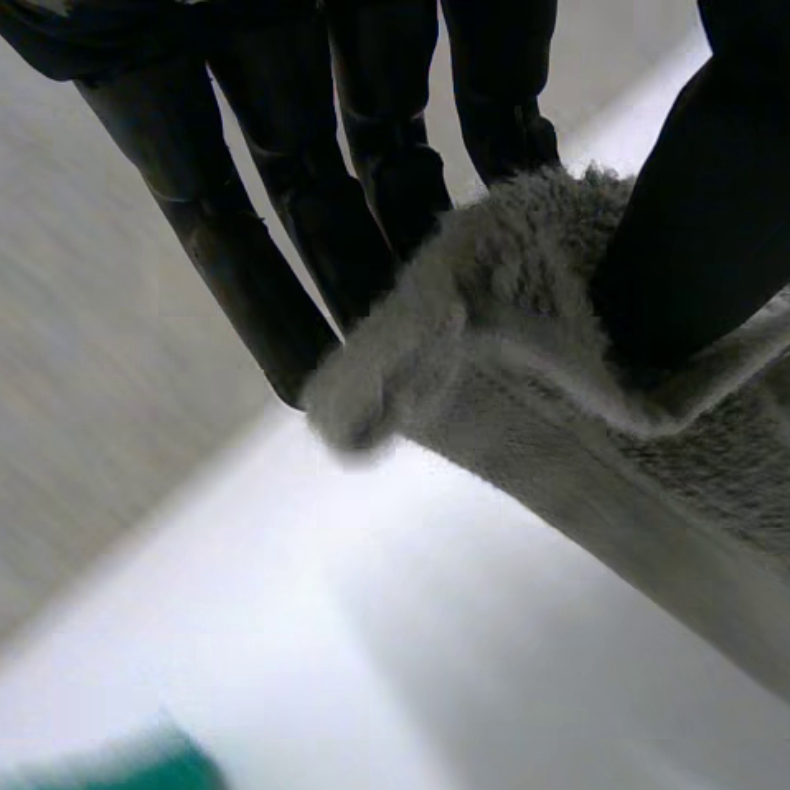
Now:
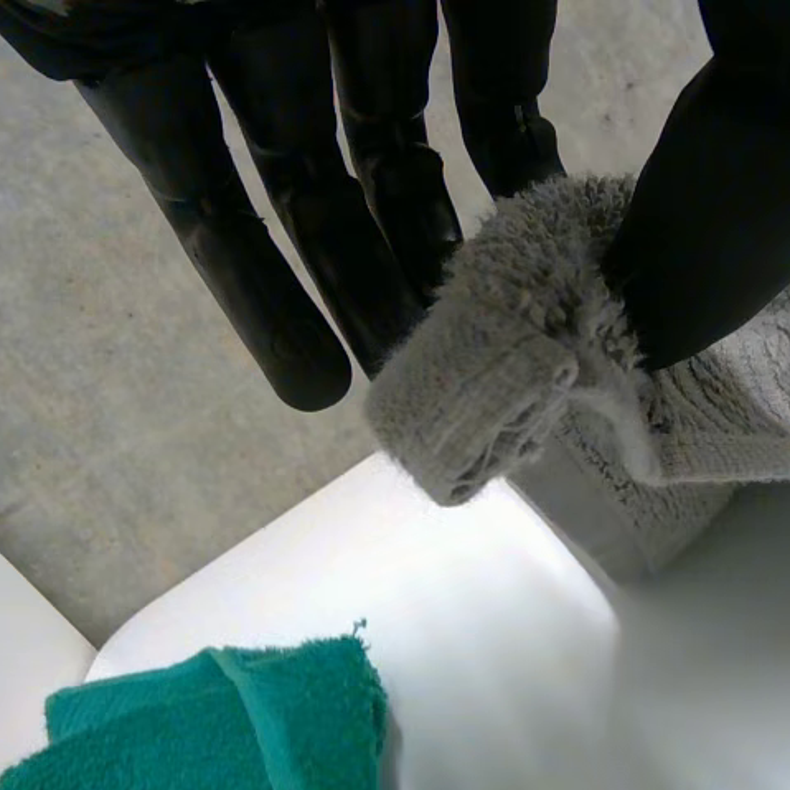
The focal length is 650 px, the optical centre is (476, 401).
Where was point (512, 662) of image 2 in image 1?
[360, 741]
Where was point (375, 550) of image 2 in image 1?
[219, 615]
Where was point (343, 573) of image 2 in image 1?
[189, 647]
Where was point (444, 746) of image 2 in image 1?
out of view
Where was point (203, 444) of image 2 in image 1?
[10, 521]
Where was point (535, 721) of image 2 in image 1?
out of view
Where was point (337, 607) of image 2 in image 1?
[184, 691]
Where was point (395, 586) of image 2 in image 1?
[241, 659]
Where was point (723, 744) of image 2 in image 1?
out of view
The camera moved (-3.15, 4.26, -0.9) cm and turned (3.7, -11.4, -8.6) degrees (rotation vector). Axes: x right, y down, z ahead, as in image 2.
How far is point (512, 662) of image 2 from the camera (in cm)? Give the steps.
Match in image 1: (360, 741)
Lens distortion: small
Without the rotation = (360, 741) rotated by (-3.7, 11.4, 8.6) degrees = (435, 775)
Parallax in y = 775 − 662 = 113 px
Pixels from centre = 775 − 401 = 374 px
Depth = (focal length × move down − pixels from centre × move ahead) ÷ parallax = (650 × 4.26 − 374 × (-0.9)) ÷ 113 = (2769 − (-336.6)) ÷ 113 = 3105.6 ÷ 113 = 27.5 cm
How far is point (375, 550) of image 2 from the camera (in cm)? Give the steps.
Match in image 1: (219, 615)
Lens distortion: small
Without the rotation = (219, 615) rotated by (-3.7, 11.4, 8.6) degrees = (325, 618)
Parallax in y = 618 − 550 = 68 px
Pixels from centre = 618 − 401 = 217 px
Depth = (focal length × move down − pixels from centre × move ahead) ÷ parallax = (650 × 4.26 − 217 × (-0.9)) ÷ 68 = (2769 − (-195.3)) ÷ 68 = 2964.3 ÷ 68 = 43.6 cm
